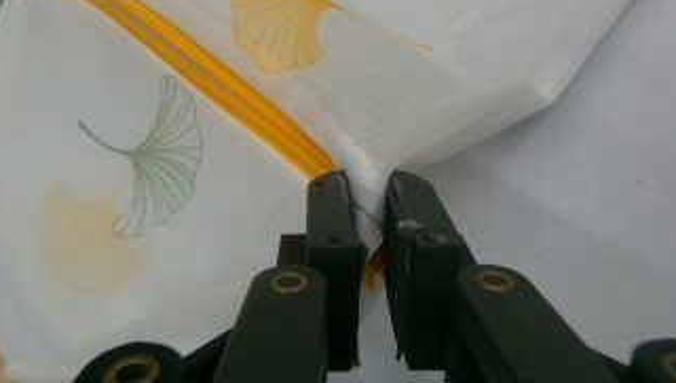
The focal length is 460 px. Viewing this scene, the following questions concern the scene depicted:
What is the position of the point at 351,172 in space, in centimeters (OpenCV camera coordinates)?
(0.3, -0.5, 11.3)

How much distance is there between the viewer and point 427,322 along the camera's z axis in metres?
0.077

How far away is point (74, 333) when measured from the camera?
152 millimetres

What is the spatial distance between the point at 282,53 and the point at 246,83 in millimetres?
17

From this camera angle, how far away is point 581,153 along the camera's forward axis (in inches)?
5.15

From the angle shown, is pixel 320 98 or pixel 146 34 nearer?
pixel 320 98

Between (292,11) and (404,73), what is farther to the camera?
(292,11)

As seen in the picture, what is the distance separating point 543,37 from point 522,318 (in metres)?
0.115

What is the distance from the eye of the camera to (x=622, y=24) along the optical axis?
143 mm

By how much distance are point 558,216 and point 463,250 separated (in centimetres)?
6.3

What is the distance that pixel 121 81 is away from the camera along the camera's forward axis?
182 mm

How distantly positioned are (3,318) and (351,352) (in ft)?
0.489

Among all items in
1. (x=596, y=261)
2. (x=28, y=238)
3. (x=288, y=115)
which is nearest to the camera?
(x=596, y=261)

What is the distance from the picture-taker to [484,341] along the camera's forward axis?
6.0cm

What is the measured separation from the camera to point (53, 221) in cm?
16.9

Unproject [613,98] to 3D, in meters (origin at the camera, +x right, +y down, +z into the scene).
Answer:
(0.081, -0.027, 0.135)

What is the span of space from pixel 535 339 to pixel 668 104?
0.109 metres

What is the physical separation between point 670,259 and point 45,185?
8.15 inches

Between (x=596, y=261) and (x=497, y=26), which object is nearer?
(x=596, y=261)

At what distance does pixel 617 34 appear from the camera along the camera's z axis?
0.465 feet

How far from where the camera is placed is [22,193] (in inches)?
7.00

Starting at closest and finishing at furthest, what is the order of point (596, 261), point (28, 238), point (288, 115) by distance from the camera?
point (596, 261)
point (288, 115)
point (28, 238)

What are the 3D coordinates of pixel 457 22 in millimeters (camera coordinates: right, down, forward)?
(41, -57, 156)
